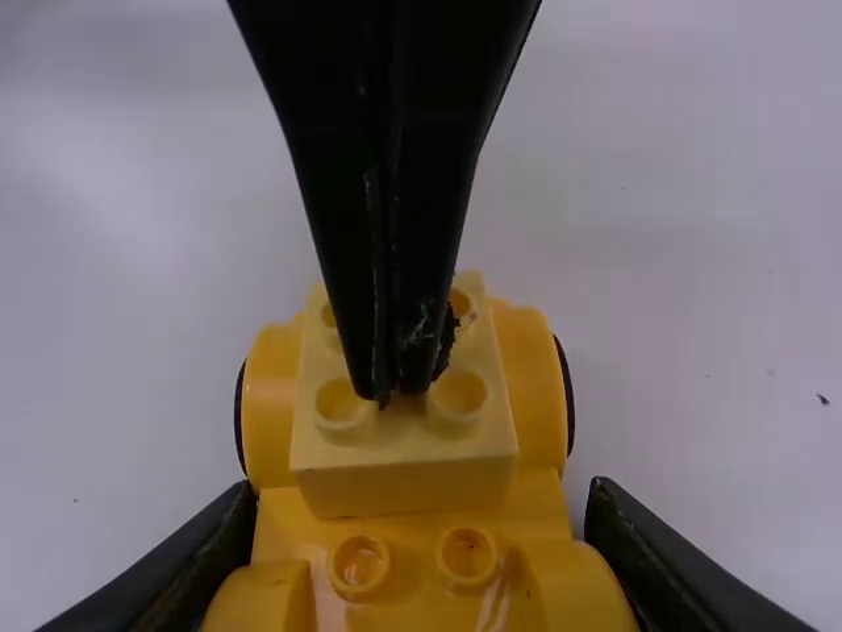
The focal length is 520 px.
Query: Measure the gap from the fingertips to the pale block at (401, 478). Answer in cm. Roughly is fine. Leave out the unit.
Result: 2
